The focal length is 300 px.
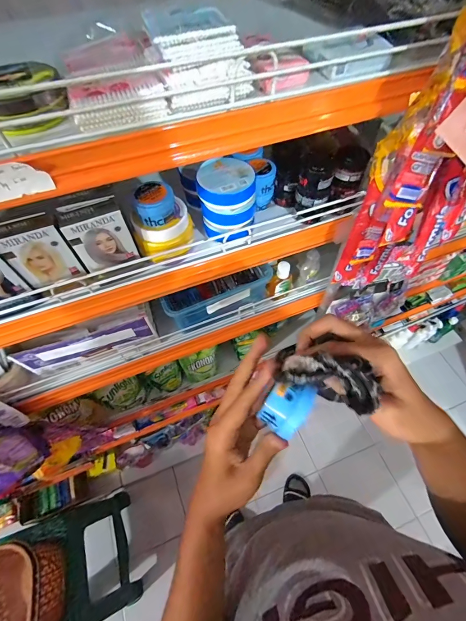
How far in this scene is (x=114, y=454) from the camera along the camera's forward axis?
1.20 m

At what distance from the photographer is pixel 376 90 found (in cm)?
31.2

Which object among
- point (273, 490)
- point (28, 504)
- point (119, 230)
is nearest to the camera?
point (119, 230)

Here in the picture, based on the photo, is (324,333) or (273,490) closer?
(324,333)

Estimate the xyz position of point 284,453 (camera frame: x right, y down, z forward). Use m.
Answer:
(0.232, 0.641, 1.329)

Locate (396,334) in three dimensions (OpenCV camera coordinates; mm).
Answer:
(725, 107, 1309)

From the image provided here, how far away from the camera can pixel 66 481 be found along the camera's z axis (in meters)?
1.15

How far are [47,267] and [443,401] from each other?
1.76 m

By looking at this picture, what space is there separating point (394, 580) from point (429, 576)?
2.7cm

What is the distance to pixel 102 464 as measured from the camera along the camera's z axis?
3.865ft

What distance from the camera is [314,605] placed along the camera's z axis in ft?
0.80

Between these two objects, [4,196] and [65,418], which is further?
[65,418]

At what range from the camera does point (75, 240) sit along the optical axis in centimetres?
34.3

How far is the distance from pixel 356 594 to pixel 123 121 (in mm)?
444

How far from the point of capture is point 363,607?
0.23m

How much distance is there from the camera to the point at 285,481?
128.3 centimetres

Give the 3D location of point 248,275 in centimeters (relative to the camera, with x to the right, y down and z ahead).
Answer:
(2.8, -6.5, 54.8)

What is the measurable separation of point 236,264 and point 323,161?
0.642ft

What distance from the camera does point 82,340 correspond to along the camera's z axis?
48.8 cm

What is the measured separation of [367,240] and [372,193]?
2.57 inches

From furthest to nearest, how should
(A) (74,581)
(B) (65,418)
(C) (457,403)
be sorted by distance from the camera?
1. (C) (457,403)
2. (A) (74,581)
3. (B) (65,418)

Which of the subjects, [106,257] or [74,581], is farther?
[74,581]

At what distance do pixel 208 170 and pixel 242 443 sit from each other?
1.080 ft
